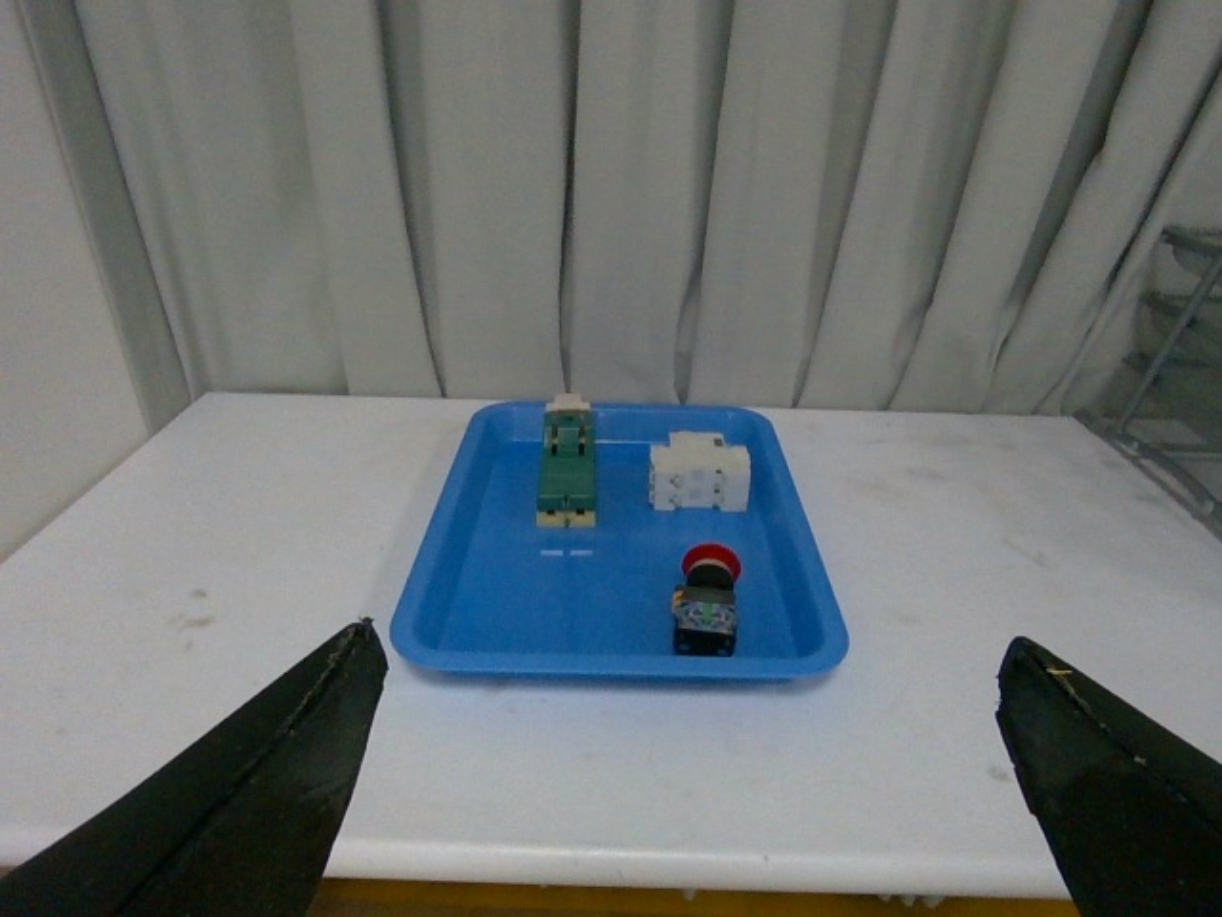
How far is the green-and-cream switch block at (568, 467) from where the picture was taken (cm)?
59.0
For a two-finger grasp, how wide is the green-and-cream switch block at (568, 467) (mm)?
42
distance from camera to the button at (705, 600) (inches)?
17.8
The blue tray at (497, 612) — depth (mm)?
494
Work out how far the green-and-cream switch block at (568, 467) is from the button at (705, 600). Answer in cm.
18.3
